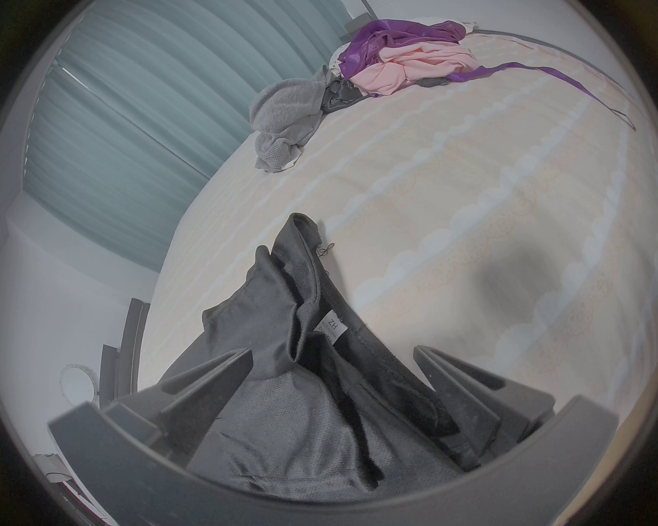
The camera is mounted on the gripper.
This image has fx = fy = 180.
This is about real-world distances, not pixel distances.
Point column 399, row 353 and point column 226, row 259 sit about 11.0 inches from each other.
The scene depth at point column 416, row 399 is 2.8 inches.
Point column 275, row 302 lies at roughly 5.5 inches from the camera.
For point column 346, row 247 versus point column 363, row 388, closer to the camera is point column 363, row 388.
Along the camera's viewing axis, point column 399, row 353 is 3.7 inches out.
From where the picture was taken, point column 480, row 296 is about 3.2 inches away.
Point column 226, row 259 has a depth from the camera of 10.6 inches.
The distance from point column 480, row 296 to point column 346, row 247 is 4.0 inches.
